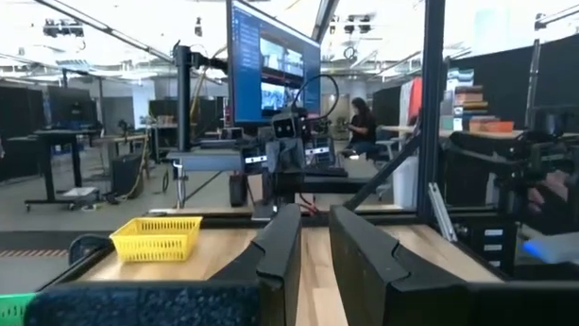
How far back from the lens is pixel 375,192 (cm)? 76.9
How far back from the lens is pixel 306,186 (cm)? 104.5
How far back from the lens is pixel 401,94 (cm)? 412.1
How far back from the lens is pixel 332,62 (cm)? 480.6
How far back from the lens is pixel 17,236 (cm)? 280.6
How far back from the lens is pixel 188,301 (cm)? 3.5
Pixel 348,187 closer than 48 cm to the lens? no
